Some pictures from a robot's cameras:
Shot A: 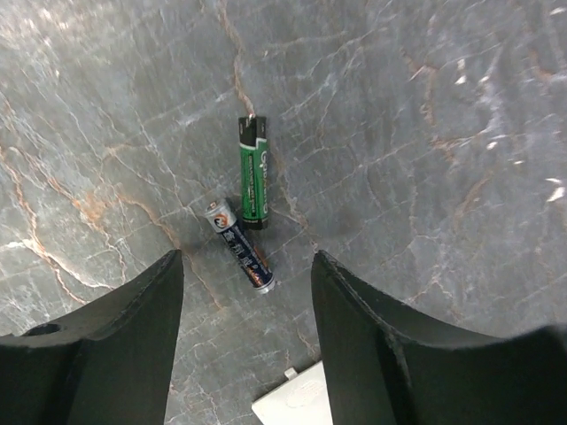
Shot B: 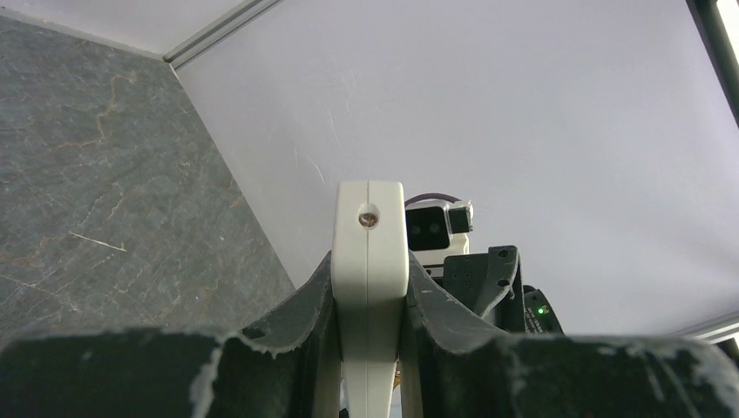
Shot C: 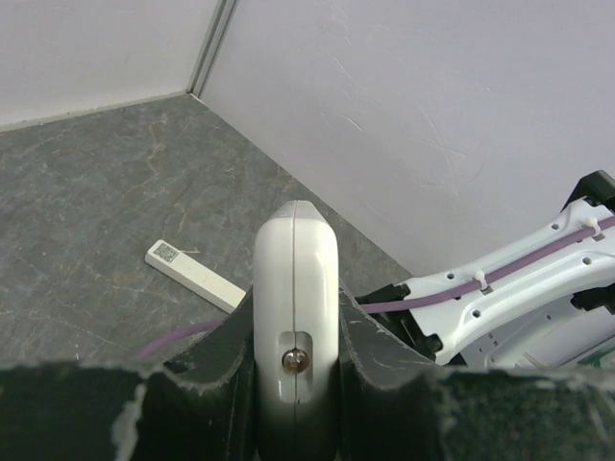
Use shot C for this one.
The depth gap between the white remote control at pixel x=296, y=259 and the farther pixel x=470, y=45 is 63 cm.
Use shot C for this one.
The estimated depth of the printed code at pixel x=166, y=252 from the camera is 58 cm.
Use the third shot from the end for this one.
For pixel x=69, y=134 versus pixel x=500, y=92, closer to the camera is pixel x=69, y=134.
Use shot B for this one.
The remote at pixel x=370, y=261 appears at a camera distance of 10 cm.
